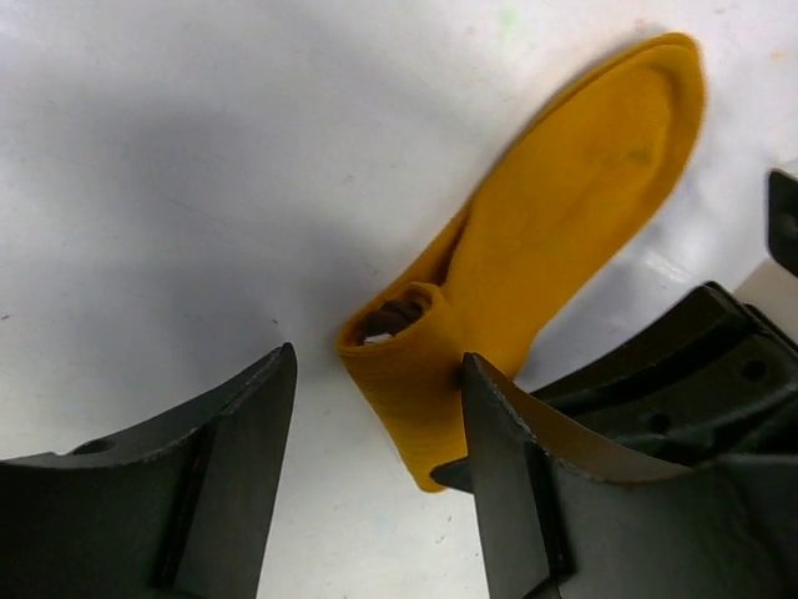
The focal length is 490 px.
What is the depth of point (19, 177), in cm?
10.1
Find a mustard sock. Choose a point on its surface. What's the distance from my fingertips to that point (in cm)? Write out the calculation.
Where the fingertips would meet: pixel (377, 360), depth ≈ 14.9 cm
Mustard sock: pixel (600, 159), depth ≈ 18.8 cm
Ahead = object depth − fingertip depth = 18.8 − 14.9 = 3.9 cm
Right of the fingertips ≈ 8.5 cm
Down from the fingertips ≈ -7.3 cm
Straight-line distance = √(ahead² + right² + down²) = √(3.9² + 8.5² + (-7.3)²) = 11.9 cm
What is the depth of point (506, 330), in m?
0.21
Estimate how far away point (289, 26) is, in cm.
11.5
